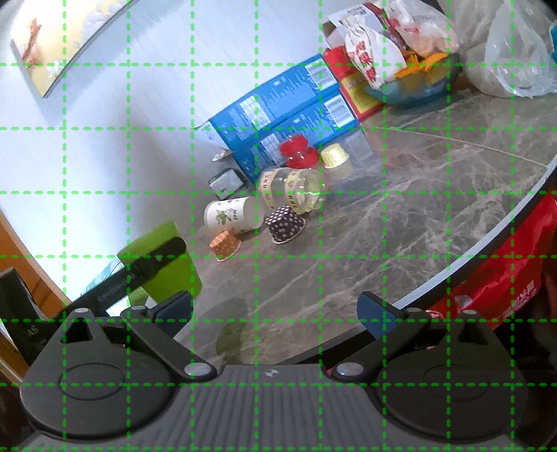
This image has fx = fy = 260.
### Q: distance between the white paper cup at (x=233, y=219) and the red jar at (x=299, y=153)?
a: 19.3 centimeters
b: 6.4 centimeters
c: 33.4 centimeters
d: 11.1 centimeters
a

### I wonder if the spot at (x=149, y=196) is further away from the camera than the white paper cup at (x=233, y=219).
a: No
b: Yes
b

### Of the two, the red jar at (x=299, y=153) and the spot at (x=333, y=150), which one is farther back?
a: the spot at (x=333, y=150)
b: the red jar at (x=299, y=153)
b

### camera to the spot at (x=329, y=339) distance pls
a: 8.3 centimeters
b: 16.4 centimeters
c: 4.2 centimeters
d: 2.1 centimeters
b

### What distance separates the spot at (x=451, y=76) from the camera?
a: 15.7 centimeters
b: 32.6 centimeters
b

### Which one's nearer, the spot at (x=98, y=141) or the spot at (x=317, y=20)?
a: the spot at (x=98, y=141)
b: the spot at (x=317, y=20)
b

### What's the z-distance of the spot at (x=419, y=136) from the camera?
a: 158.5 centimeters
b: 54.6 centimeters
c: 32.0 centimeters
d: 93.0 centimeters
c

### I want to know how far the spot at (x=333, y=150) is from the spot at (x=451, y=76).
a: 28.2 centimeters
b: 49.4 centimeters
a

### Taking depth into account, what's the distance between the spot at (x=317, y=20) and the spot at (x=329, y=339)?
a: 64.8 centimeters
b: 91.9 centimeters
b

